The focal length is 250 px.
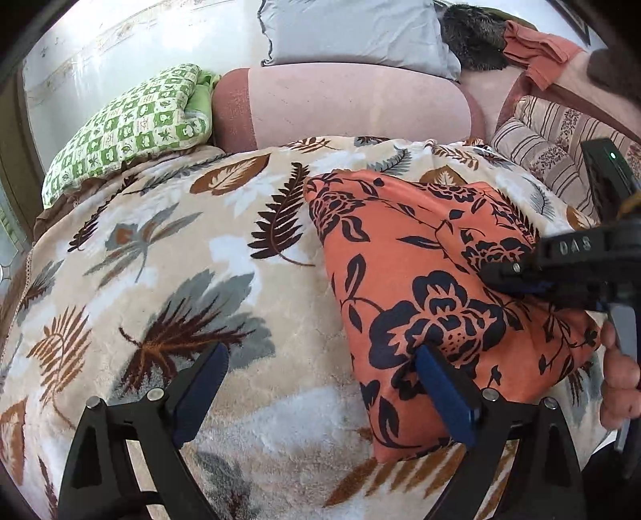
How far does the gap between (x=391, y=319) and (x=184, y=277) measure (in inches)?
7.98

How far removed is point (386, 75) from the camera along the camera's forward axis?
480 millimetres

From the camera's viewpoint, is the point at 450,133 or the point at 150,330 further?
the point at 450,133

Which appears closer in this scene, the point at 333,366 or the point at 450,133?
the point at 333,366

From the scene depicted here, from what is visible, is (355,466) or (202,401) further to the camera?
(355,466)

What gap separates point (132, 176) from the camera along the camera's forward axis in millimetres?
360

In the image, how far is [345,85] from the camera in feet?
1.535

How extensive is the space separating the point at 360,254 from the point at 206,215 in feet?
0.777

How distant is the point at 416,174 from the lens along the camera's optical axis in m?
0.372

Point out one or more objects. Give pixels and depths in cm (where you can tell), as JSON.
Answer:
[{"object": "green checked pillow", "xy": [132, 128], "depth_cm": 33.0}, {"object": "leaf-patterned blanket", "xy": [180, 248], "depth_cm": 25.3}, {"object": "striped cushion", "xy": [552, 152]}, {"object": "grey pillow", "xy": [353, 31]}, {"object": "pink bolster", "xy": [341, 104], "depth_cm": 48.5}]

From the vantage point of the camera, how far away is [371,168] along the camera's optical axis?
0.385 metres

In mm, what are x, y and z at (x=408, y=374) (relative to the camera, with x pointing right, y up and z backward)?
(42, -46, -102)

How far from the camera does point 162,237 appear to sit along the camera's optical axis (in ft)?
0.883

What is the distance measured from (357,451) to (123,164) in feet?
1.928

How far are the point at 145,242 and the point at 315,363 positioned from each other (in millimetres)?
268

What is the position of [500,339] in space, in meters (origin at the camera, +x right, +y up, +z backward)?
(0.102, -0.036, -0.108)

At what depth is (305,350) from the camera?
0.173 metres

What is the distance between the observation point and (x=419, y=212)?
0.212 metres
